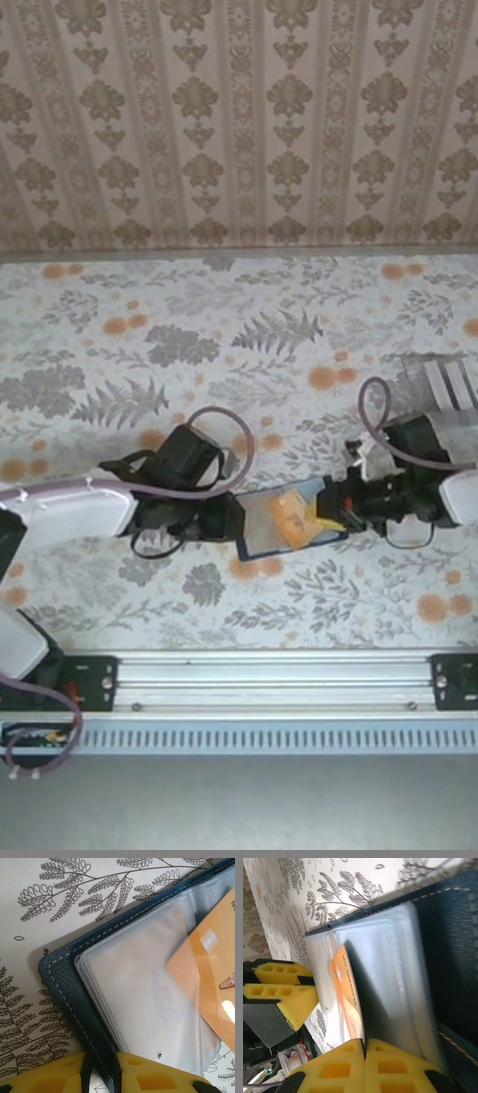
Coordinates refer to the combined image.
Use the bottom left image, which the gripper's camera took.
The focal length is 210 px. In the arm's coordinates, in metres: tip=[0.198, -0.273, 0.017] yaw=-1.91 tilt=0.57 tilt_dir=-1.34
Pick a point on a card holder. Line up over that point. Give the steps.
Card holder: at (67, 990)
Spot straight below the gripper: (102, 1060)
Gap right in the picture ≈ -0.015 m
Gap up in the picture ≈ 0.034 m
Picture right, in the arm's axes = (cos(yaw), sin(yaw)) = (cos(-1.91), sin(-1.91)) = (-0.333, -0.943)
Picture up, in the arm's axes = (-sin(yaw), cos(yaw)) = (0.943, -0.333)
Move = gap right · picture right + gap up · picture up = -0.015 · (-0.333, -0.943) + 0.034 · (0.943, -0.333) = (0.037, 0.003) m
Goal = tip + move = (0.198, -0.273) + (0.037, 0.003) = (0.235, -0.270) m
Length of the move = √(0.037² + 0.003²) = 0.037 m
Already lined up (within 0.02 m)? 0.037 ≥ 0.02, so no
